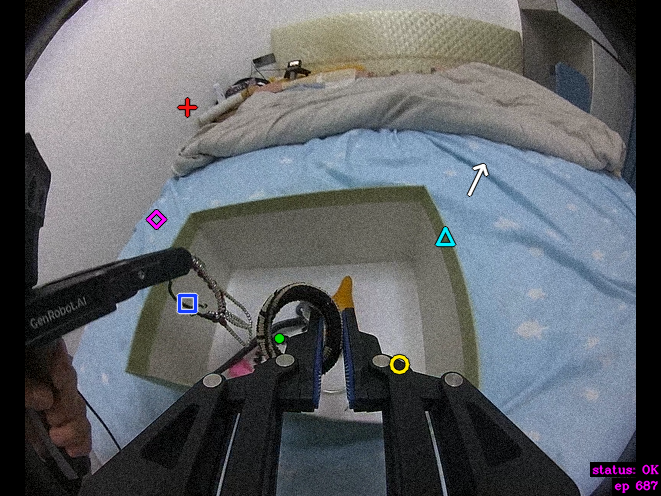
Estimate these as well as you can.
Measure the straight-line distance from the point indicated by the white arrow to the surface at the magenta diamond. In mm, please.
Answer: 733
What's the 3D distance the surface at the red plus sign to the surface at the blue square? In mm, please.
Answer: 1413
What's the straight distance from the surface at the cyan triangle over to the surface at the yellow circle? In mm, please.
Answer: 107
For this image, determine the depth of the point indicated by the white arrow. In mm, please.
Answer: 347
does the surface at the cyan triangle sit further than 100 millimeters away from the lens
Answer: yes
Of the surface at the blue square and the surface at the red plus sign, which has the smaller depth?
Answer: surface at the blue square
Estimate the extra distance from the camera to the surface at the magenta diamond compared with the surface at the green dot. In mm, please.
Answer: 249
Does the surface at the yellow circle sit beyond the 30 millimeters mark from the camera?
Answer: yes
